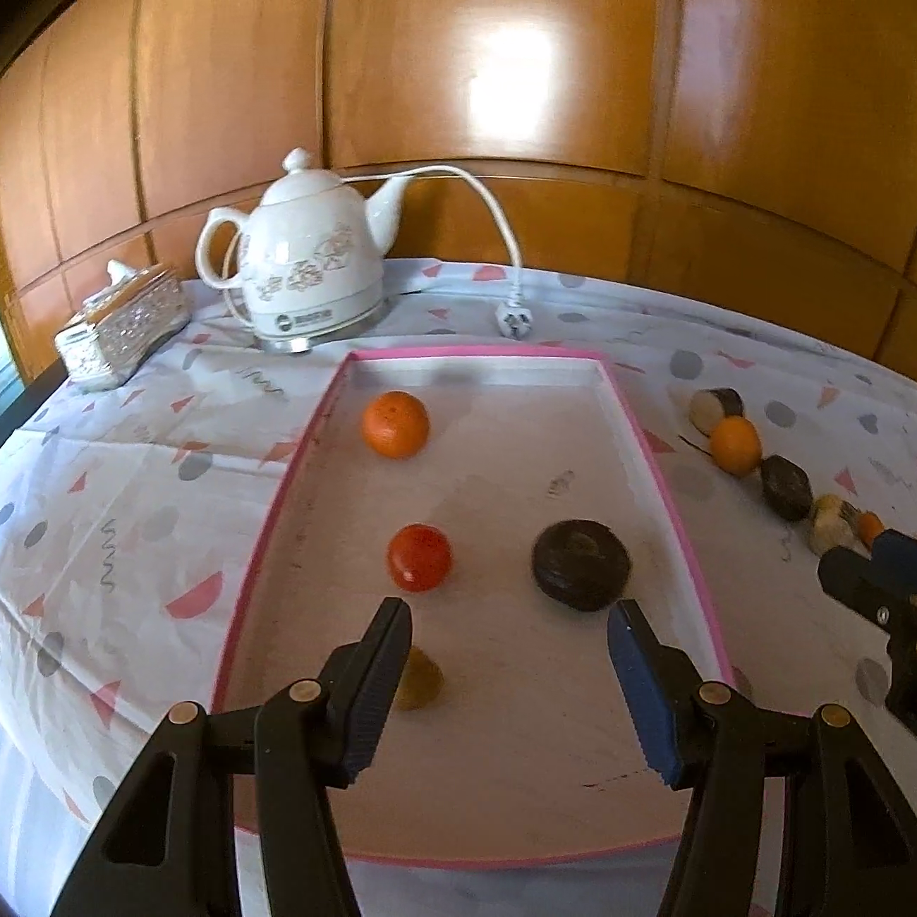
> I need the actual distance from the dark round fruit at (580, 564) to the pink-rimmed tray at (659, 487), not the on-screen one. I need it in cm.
6.4 centimetres
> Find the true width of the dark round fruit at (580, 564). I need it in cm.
4.4 centimetres
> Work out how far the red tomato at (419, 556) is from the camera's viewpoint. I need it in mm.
177 millimetres
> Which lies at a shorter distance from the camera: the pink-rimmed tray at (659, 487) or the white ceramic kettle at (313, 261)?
the pink-rimmed tray
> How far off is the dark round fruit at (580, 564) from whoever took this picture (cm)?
17.6 centimetres
